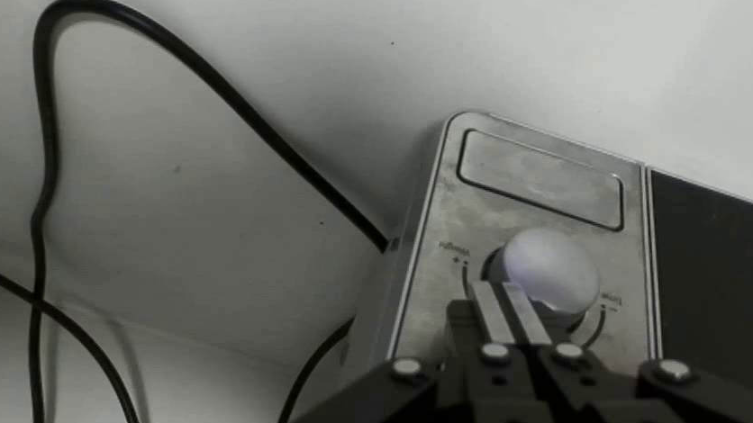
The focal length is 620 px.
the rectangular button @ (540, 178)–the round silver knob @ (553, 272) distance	2 inches
